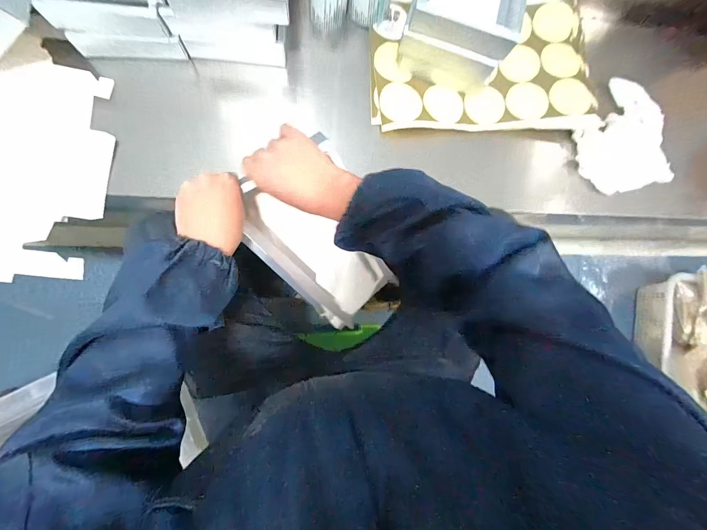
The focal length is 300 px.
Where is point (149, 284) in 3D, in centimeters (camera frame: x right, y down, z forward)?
(-17.3, 1.6, 25.8)

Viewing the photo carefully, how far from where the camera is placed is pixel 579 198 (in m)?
0.609

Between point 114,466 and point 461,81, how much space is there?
0.723 metres

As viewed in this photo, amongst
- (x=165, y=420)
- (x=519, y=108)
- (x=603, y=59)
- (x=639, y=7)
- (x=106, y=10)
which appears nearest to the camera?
(x=165, y=420)

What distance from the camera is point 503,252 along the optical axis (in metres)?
0.263

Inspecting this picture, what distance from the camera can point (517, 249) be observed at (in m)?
0.257

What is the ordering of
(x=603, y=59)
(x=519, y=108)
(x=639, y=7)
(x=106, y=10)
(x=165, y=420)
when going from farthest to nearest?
1. (x=603, y=59)
2. (x=639, y=7)
3. (x=519, y=108)
4. (x=106, y=10)
5. (x=165, y=420)

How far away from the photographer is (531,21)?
62.5 cm

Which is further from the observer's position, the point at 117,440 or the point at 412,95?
the point at 412,95

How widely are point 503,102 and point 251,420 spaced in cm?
67.1

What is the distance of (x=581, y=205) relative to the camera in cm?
60.6

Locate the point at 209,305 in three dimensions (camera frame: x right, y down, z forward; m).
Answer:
(-0.137, 0.038, 0.290)

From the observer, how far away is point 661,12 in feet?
2.744

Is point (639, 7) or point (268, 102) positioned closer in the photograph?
point (268, 102)

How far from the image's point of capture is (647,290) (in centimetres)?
96.3

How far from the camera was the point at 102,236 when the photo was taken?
486 millimetres

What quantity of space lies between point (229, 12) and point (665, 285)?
131.5 centimetres

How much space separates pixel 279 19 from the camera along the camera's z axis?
447 millimetres

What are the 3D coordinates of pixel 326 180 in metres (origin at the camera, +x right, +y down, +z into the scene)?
(-0.029, -0.089, 0.321)

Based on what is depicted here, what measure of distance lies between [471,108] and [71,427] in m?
0.695

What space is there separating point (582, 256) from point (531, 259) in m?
0.996

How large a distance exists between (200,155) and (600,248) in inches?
47.87

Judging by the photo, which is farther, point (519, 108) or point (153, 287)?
point (519, 108)
